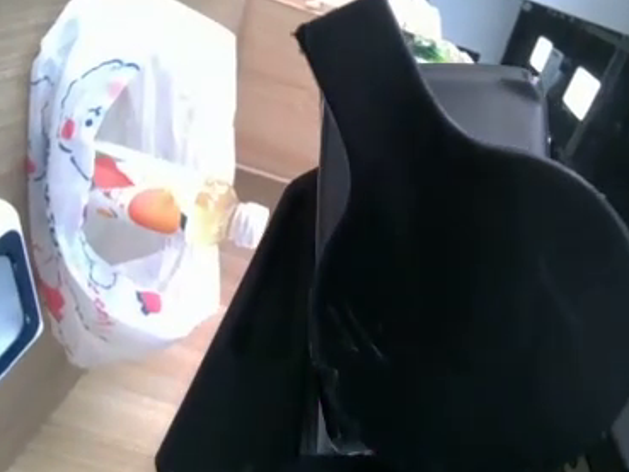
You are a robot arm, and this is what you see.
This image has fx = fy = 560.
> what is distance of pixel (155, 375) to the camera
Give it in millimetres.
Depth: 751mm.
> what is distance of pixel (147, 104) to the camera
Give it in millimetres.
Depth: 521mm.
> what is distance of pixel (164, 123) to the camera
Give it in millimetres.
Depth: 544mm.
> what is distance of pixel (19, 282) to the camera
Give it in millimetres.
Depth: 368mm.
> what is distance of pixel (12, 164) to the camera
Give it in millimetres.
Depth: 428mm.
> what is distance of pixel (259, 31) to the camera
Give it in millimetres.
Depth: 888mm.
